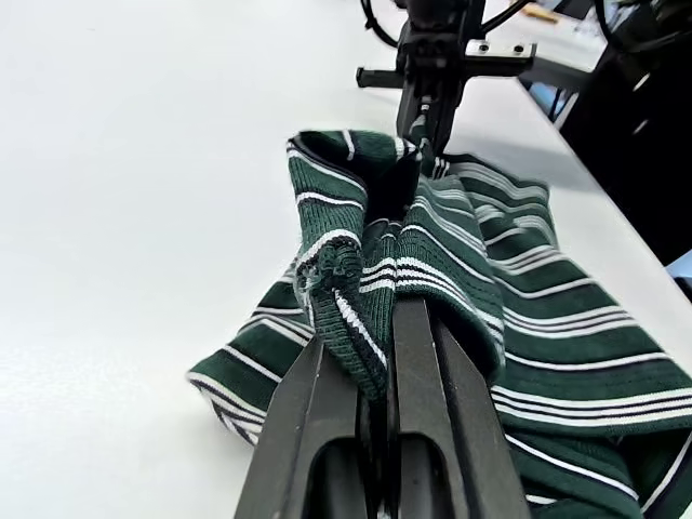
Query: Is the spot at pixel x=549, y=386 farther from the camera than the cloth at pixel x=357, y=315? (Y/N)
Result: Y
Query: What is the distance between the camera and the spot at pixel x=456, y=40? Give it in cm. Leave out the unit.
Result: 23.6
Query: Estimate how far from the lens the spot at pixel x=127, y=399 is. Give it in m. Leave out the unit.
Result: 0.132
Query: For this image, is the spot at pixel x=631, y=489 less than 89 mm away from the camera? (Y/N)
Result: N
